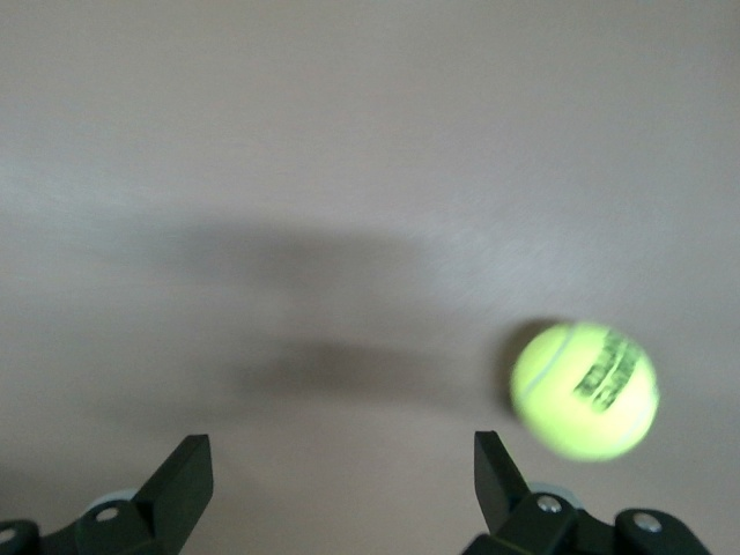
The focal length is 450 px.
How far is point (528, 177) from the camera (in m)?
0.266
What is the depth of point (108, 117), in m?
0.277
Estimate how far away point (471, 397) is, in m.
0.274
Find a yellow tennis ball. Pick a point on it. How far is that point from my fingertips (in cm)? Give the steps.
Where the fingertips would meet: at (343, 442), depth ~ 16.4 cm
Yellow tennis ball: at (584, 386), depth ~ 21.1 cm
Ahead = object depth - fingertip depth = 21.1 - 16.4 = 4.7 cm
Right of the fingertips ~ 11.2 cm
Down from the fingertips ~ -0.9 cm
Distance = sqrt(ahead**2 + right**2 + down**2) = sqrt(4.7**2 + 11.2**2 + (-0.9)**2) = 12.2 cm
